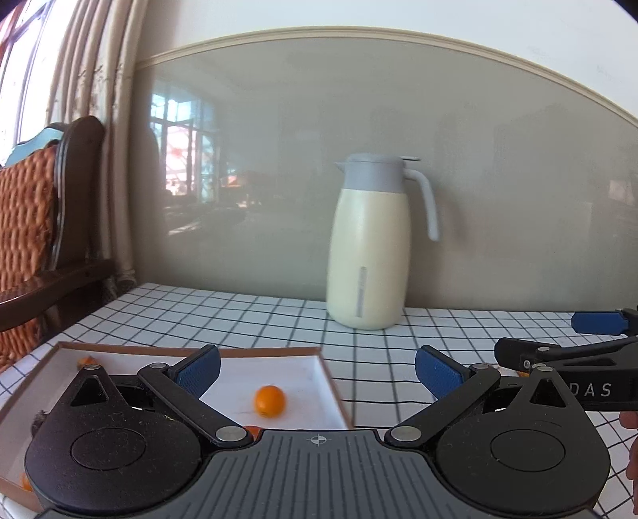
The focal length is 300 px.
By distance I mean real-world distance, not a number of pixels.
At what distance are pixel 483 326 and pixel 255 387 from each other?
16.00 inches

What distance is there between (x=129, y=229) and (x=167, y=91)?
0.339 metres

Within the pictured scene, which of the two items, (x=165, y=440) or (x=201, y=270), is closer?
(x=165, y=440)

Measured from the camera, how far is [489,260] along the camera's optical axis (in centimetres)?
54.9

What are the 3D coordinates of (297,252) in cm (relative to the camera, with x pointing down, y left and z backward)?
(-4.8, 4.2, -59.2)

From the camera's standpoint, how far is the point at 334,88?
0.497 m

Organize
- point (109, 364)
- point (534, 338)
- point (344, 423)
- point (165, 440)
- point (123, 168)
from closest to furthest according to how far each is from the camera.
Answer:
1. point (165, 440)
2. point (344, 423)
3. point (109, 364)
4. point (534, 338)
5. point (123, 168)

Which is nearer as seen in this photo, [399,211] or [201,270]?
[399,211]

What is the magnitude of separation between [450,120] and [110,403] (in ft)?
2.059

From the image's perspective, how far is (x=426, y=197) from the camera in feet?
1.386

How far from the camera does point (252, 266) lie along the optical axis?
0.611 meters

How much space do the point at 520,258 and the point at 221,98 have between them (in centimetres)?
72.1

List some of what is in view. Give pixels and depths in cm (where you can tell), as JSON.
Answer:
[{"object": "wicker-backed wooden chair", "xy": [28, 224]}, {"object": "shallow brown-rimmed white tray", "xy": [327, 375], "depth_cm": 28.1}, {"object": "round orange kumquat", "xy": [270, 400], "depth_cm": 26.3}]

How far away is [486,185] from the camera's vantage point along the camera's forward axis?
0.511m

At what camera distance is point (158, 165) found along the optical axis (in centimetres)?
57.4

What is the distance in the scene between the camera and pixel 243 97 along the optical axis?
0.519m

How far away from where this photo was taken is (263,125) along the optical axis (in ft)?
1.747

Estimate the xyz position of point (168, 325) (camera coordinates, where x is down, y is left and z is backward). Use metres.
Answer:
(0.080, 0.242, -0.433)
